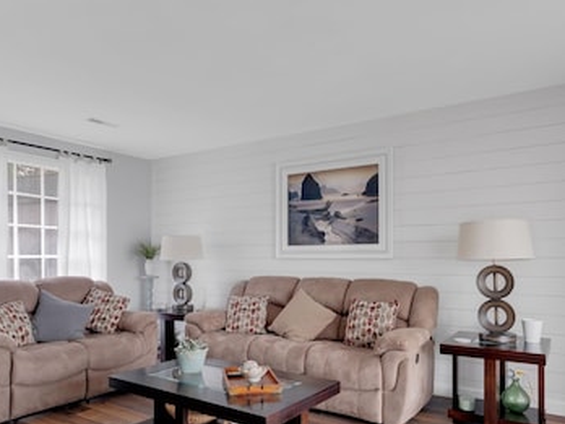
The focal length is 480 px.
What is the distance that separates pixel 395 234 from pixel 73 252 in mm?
3335

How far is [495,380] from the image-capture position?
3.15 m

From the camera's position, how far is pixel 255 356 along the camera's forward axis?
3.80 m

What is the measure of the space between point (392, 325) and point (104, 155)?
3750 mm

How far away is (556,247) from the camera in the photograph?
3719 millimetres

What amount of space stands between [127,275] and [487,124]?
4135mm

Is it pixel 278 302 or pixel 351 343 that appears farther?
pixel 278 302

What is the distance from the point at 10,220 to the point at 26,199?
28 centimetres

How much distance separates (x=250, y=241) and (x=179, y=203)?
116cm

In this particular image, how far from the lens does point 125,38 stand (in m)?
2.85

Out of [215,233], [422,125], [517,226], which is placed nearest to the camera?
[517,226]

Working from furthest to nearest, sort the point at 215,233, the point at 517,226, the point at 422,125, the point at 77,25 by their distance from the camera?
the point at 215,233
the point at 422,125
the point at 517,226
the point at 77,25

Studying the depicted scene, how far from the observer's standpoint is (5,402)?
310 cm

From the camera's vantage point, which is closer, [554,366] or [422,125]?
[554,366]

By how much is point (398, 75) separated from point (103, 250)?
361cm

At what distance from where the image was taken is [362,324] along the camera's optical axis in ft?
12.7

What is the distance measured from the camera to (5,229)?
14.6ft

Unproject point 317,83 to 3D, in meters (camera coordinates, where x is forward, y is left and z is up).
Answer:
(3.67, -0.24, 0.92)

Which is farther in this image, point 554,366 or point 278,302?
point 278,302

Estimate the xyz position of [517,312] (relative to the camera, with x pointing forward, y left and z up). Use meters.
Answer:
(3.81, -1.81, -0.80)

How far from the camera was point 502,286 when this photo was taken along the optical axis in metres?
3.65

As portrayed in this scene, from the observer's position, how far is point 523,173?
3.90 metres

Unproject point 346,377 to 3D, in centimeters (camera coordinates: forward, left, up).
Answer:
(338, -45, -119)
